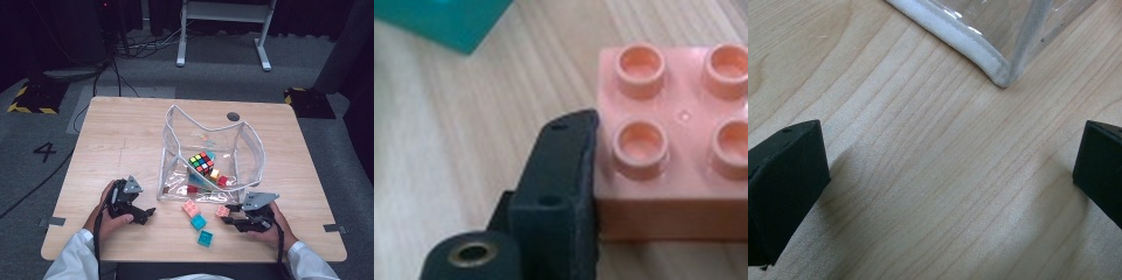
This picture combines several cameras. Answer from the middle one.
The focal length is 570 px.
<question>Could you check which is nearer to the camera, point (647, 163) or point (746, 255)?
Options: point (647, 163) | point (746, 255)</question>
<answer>point (647, 163)</answer>
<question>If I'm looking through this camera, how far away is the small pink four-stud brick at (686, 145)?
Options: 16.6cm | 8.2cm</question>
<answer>8.2cm</answer>
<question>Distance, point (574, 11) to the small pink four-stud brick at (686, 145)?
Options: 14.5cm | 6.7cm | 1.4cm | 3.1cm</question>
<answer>6.7cm</answer>
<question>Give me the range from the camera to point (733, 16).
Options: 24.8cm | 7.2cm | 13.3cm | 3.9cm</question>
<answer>13.3cm</answer>
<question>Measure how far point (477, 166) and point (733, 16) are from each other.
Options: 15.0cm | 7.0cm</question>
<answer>7.0cm</answer>
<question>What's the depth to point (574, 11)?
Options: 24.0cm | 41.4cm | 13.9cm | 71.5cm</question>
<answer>13.9cm</answer>
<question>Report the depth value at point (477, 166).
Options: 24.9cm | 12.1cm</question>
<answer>12.1cm</answer>
